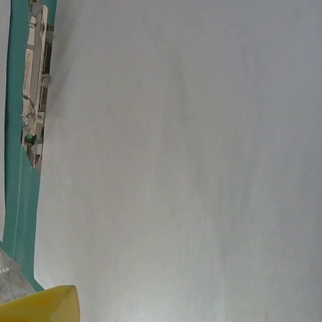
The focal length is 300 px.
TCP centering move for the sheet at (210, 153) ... 26 millimetres right / 28 millimetres up
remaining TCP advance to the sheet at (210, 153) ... 56 millimetres
